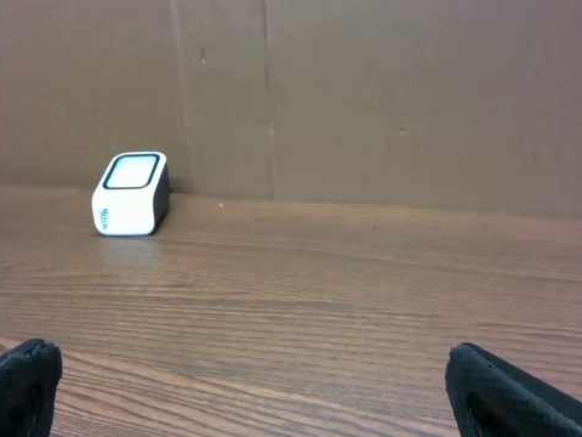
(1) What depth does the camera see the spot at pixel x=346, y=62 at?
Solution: 0.550 meters
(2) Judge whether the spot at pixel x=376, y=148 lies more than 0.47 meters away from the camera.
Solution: yes
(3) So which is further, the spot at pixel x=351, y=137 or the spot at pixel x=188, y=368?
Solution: the spot at pixel x=351, y=137
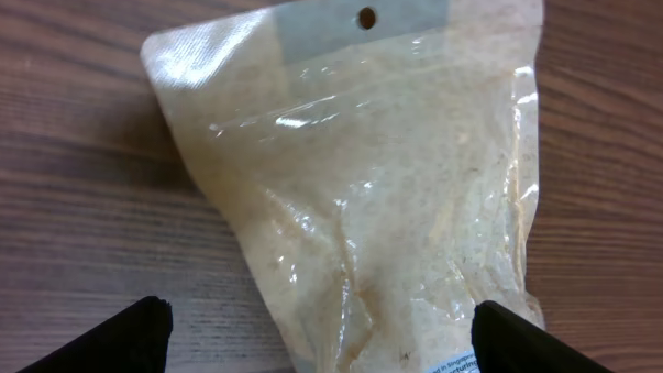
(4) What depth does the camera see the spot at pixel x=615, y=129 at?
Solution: 0.207 meters
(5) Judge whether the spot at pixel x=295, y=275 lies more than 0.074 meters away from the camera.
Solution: yes
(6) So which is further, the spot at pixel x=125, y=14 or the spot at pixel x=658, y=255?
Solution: the spot at pixel x=658, y=255
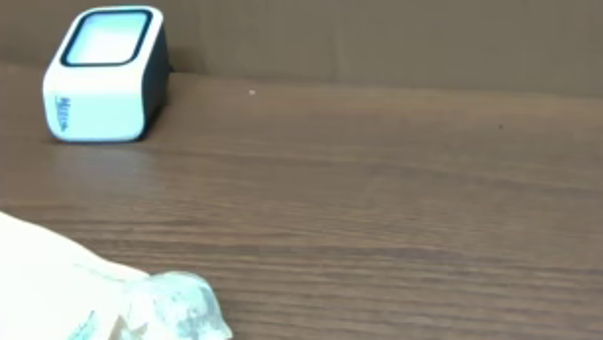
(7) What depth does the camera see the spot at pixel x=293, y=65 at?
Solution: 0.666 meters
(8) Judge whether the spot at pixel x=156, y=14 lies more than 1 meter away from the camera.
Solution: no
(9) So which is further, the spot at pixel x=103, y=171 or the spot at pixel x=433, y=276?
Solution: the spot at pixel x=103, y=171
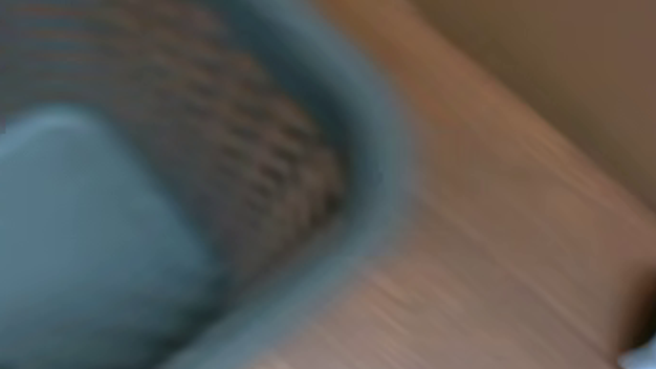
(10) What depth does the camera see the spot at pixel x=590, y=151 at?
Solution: 0.680 meters
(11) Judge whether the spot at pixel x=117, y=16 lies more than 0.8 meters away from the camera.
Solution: no
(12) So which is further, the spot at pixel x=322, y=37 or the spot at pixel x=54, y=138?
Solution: the spot at pixel x=54, y=138
